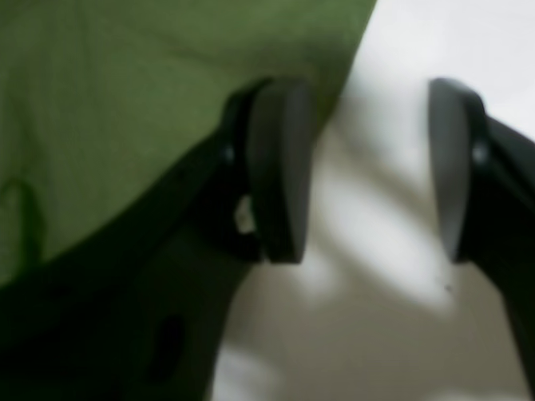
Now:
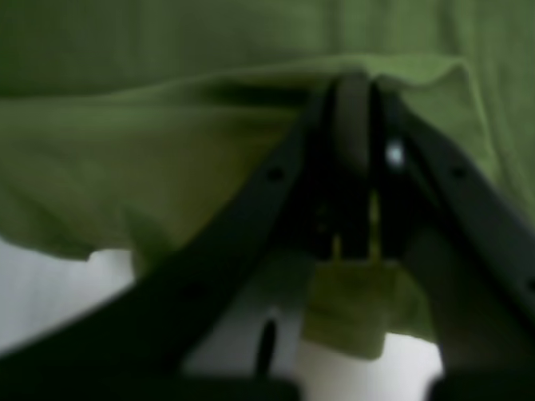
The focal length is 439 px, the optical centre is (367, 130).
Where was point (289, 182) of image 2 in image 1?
on the gripper
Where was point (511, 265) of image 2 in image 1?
on the gripper
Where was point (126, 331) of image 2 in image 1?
on the gripper
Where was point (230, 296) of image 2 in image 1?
on the gripper
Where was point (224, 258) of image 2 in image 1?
on the gripper
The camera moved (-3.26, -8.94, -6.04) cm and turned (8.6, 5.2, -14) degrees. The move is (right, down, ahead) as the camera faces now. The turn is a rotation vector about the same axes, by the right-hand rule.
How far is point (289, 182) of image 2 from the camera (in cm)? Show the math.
Match in image 1: it moves with the camera, so can't triangulate
Depth by eye ~ 8.1 cm
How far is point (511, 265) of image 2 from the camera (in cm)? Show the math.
Match in image 1: it moves with the camera, so can't triangulate
Depth by eye ~ 6.1 cm
